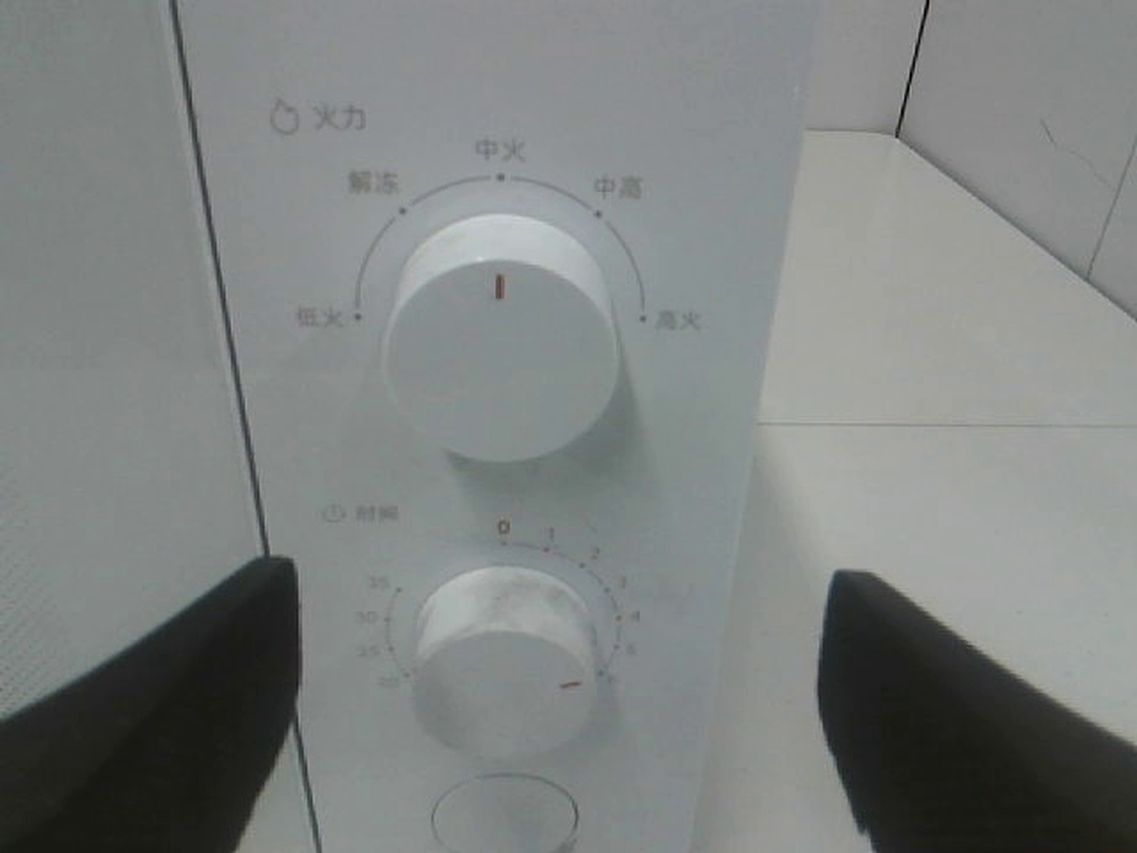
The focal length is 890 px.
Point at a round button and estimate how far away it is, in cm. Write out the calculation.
Position in the image: (500, 342)
Edges: (500, 215), (500, 461)
Size in the image = 461 − 215 = 246 px
Real size ≈ 3.9 cm
Distance = focal length × real size ÷ size in the image = 890 × 3.9 ÷ 246 = 14.1 cm
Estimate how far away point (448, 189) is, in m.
0.135
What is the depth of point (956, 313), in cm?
57.4
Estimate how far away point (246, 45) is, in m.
0.123
